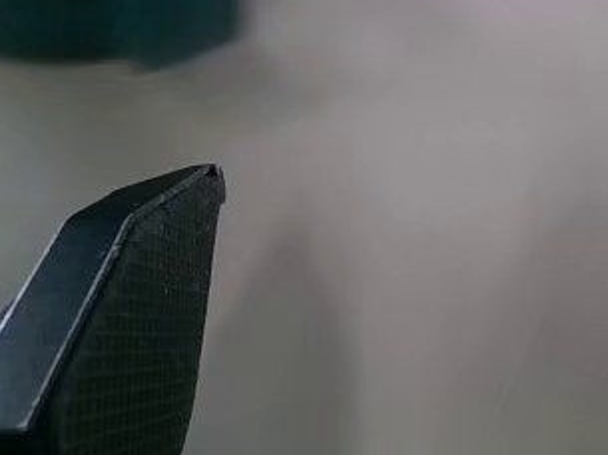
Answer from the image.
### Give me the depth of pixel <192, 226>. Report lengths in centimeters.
9.3 centimeters from the camera.

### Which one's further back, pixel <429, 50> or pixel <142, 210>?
I'd go with pixel <429, 50>.

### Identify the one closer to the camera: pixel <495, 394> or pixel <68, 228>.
It's pixel <68, 228>.

